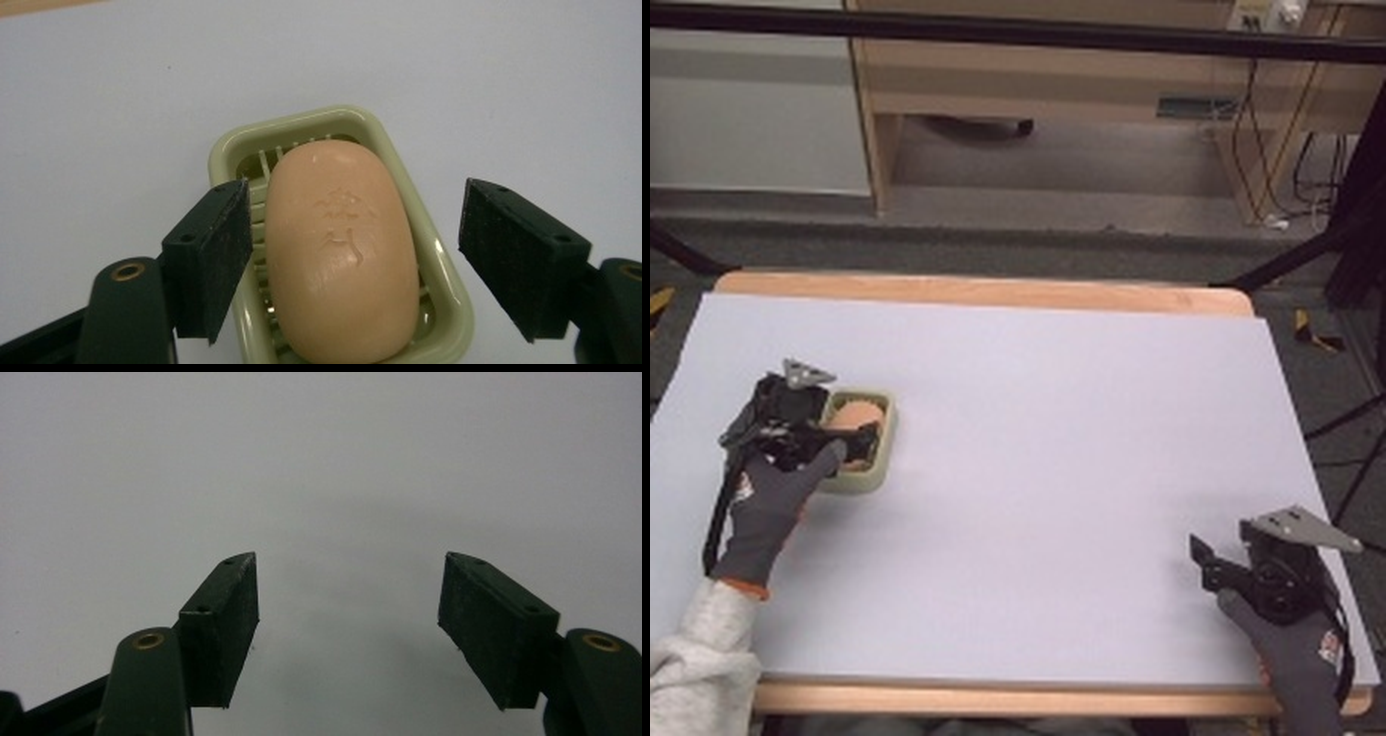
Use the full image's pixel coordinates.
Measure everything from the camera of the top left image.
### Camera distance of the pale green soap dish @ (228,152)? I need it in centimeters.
Approx. 15.0 cm

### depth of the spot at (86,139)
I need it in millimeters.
Approx. 189 mm

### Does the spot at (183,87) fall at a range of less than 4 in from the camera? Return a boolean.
False

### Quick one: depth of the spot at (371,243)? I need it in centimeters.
Approx. 11.2 cm

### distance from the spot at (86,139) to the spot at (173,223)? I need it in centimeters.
Approx. 8.0 cm

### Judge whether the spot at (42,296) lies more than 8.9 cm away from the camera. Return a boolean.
True

